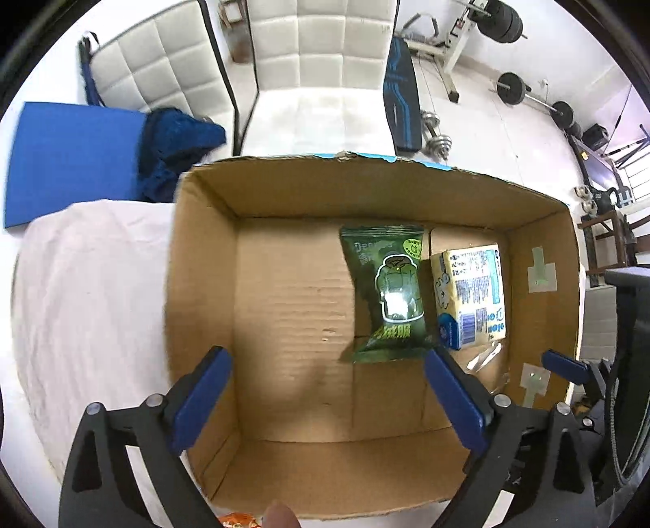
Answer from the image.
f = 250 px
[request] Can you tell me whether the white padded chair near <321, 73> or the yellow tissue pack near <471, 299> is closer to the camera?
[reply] yellow tissue pack
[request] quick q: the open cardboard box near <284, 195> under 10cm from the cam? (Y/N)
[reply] N
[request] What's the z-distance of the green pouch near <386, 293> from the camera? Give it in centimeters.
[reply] 20
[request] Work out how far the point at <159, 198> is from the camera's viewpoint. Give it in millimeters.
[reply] 523
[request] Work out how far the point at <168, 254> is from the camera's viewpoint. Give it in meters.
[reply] 0.13
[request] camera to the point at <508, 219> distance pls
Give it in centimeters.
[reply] 21
